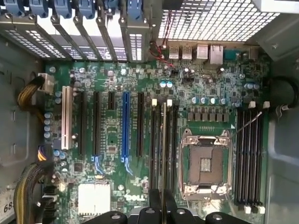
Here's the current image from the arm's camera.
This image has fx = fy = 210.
> For my lab report, what is the width of the CPU socket at (206, 160)?
It measures about 76 mm.
> need distance the ram at (164, 145) to the CPU socket at (206, 160)
The distance is about 65 mm.
